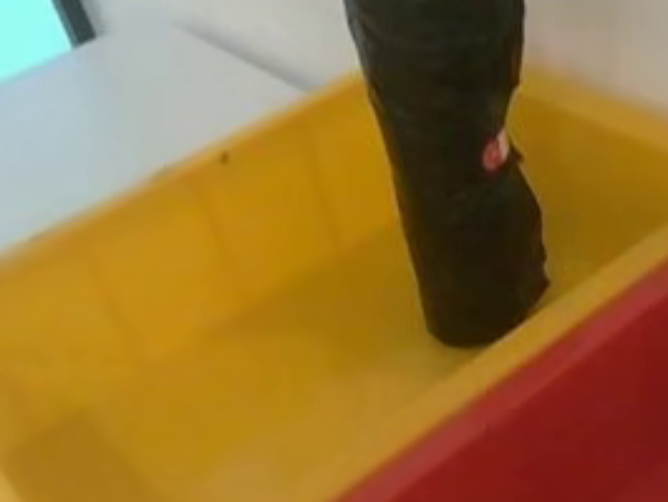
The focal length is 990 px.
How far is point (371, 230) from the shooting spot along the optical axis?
431 mm

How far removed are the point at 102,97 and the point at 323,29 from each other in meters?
0.151

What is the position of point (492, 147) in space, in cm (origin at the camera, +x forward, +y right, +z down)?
(31.8, 5.1, -3.3)

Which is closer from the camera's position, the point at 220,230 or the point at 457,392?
the point at 457,392

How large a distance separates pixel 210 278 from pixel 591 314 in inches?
7.08

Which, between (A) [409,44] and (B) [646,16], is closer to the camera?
(A) [409,44]

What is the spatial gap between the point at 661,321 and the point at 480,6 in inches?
3.97

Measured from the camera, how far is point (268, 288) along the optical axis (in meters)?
0.416

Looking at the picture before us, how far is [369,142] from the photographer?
41.6 cm

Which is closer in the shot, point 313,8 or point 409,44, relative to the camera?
point 409,44

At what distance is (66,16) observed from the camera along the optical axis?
793mm

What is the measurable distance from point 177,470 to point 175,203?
98 millimetres

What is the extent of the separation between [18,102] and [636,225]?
0.411 metres

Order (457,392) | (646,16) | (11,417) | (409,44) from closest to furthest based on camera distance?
1. (457,392)
2. (409,44)
3. (646,16)
4. (11,417)

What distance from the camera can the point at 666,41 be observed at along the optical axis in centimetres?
34.0

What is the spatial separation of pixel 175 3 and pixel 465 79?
0.412 meters

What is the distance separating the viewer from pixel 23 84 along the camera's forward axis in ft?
2.108

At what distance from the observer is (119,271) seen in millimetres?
380

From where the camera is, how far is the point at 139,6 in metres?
0.722

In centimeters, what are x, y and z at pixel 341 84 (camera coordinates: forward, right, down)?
(40.6, 0.4, -6.5)

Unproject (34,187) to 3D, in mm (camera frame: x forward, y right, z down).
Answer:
(546, -151, -30)

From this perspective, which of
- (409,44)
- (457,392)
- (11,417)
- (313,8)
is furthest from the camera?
(313,8)

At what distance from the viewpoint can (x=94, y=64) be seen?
0.639 metres
